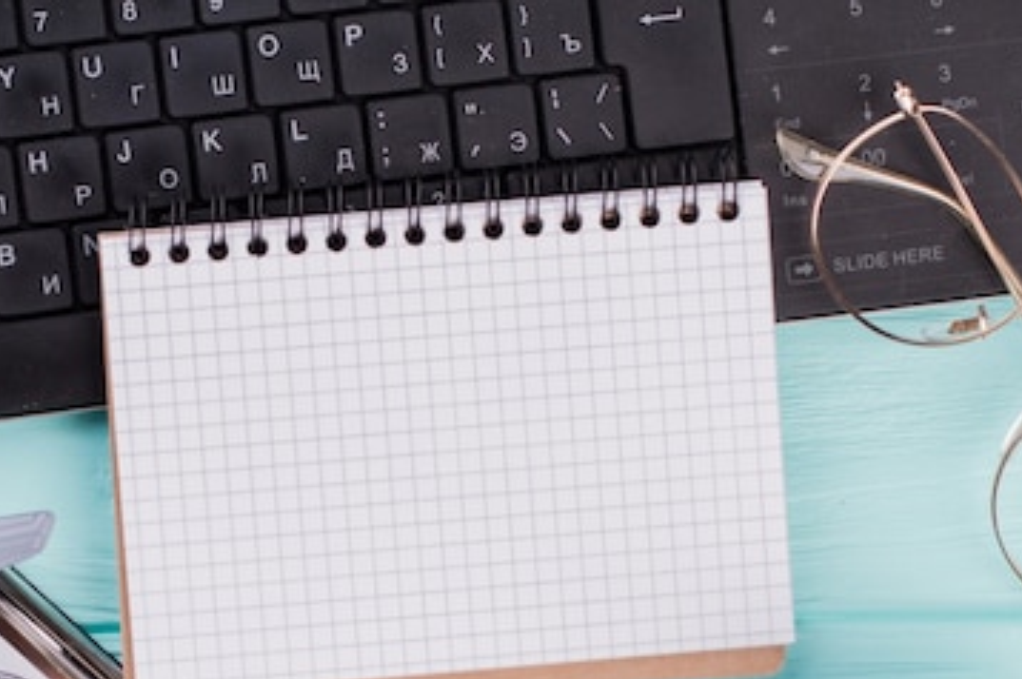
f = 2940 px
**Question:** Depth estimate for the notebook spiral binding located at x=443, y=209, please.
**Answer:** 61.2 cm

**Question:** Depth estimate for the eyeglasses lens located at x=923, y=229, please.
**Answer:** 61.5 cm

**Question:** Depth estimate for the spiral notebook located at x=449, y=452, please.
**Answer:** 61.8 cm

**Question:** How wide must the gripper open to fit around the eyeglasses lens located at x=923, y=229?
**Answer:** 5.3 cm

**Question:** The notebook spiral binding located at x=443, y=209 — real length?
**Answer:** 12.8 cm

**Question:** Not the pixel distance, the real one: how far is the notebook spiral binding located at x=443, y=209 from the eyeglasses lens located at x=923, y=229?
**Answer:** 10.1 cm

